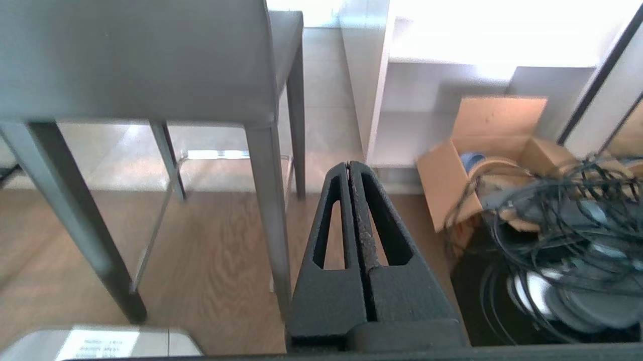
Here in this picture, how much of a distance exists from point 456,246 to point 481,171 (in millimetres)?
235

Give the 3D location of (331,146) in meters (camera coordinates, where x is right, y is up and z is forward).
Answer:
(0.027, 0.149, 1.295)

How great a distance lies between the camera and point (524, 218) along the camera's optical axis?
615mm

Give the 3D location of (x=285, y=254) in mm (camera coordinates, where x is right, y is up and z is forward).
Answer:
(-70, -128, 586)

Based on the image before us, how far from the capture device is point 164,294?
0.816 meters

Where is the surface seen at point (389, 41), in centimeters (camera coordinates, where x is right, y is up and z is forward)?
(15.6, 34.3, 77.2)

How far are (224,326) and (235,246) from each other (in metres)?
0.229

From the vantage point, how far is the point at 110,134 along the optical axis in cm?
133.1

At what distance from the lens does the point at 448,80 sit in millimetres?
1180

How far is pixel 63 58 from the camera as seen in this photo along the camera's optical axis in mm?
352

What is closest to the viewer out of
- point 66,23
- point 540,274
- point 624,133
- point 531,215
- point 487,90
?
point 66,23

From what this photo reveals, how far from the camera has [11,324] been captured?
2.459 feet

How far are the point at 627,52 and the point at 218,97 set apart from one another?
95.7 cm

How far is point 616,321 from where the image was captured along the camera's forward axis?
17.57 inches

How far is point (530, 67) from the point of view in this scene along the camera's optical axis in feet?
3.465

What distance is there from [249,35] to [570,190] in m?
0.633

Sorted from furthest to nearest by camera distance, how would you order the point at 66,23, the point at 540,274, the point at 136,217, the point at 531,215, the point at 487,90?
the point at 487,90, the point at 136,217, the point at 531,215, the point at 540,274, the point at 66,23

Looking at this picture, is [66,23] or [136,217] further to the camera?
[136,217]

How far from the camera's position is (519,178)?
0.874 metres

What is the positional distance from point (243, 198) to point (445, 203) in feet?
2.045

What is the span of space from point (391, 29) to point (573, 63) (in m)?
0.484

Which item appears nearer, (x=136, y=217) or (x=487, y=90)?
(x=136, y=217)
